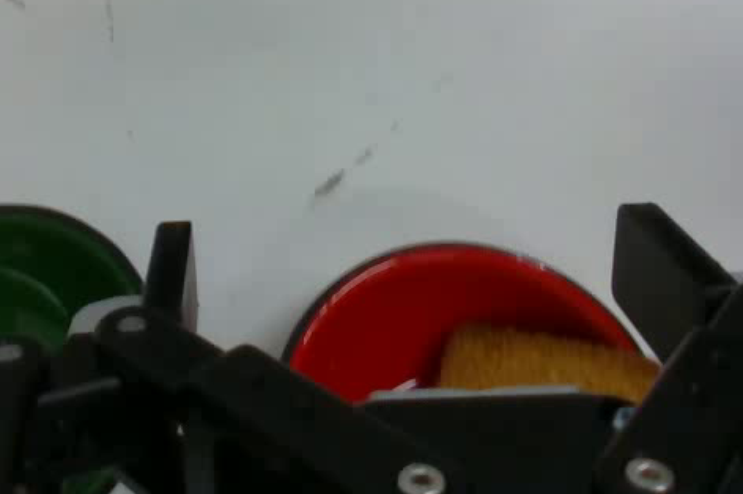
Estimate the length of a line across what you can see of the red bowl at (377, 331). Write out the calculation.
True span ~ 12.6 cm
Opposite edges: (290, 341), (581, 287)
Span in the image = sqrt((581 - 290)**2 + (341 - 287)**2) = 296 px
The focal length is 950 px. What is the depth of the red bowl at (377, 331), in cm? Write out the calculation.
Distance from the camera = focal length * true span / span in the image = 950 * 12.6 / 296 = 40.4 cm
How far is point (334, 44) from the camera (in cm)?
55.8
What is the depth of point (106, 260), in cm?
45.1
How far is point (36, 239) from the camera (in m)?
0.46
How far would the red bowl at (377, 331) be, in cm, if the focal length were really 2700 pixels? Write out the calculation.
Distance from the camera = focal length * true span / span in the image = 2700 * 12.6 / 296 = 114.9 cm
